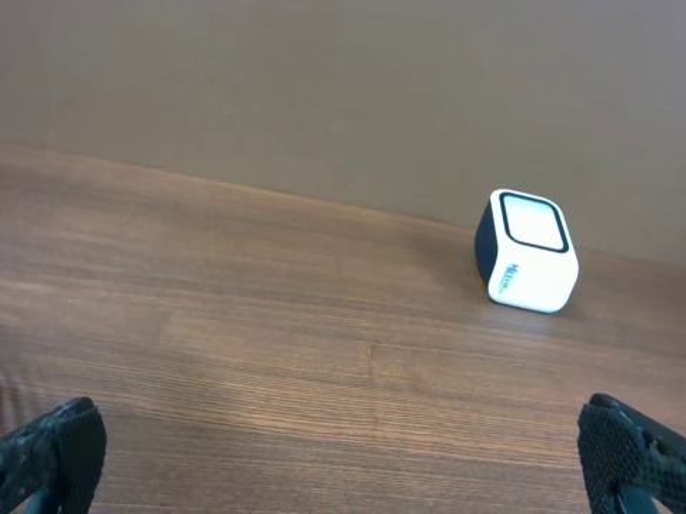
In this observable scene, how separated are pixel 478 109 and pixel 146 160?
0.425 m

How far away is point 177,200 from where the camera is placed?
54.0 centimetres

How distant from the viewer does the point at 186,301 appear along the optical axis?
1.279ft

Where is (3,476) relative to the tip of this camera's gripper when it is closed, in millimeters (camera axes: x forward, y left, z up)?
(-26, 50, 1)

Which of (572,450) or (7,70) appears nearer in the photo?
(572,450)

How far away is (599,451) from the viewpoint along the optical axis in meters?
0.084

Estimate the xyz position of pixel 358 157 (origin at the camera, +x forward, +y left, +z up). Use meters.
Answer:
(0.601, -0.019, 0.128)

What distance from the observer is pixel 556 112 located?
57.5 centimetres

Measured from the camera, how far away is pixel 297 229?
54.4 cm

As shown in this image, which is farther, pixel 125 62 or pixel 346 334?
pixel 125 62

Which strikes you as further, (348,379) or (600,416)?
(348,379)

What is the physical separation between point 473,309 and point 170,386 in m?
0.300

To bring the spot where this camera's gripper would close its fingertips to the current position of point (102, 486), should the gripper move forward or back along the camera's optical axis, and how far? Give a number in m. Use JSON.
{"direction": "forward", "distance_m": 0.150}

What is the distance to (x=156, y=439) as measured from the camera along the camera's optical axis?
0.275 m

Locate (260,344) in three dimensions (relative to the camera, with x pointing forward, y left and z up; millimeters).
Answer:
(365, 64, -69)

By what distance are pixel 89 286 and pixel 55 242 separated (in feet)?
0.257

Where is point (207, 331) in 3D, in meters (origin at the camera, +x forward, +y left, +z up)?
(0.365, 0.106, -0.059)

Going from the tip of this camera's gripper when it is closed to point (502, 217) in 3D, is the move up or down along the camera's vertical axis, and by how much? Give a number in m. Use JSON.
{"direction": "up", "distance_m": 0.077}

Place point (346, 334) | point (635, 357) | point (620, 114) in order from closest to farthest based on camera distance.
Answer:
point (346, 334)
point (635, 357)
point (620, 114)

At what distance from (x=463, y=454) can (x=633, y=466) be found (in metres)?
0.264

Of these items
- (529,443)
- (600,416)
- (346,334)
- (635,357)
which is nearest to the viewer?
(600,416)

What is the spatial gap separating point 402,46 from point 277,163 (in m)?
0.207

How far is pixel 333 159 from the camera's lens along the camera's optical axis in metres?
0.601

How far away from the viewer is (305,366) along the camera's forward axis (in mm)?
355

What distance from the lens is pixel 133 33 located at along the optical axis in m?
0.519

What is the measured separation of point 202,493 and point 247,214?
0.345 m

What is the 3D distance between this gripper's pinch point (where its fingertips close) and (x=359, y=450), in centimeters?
22.5
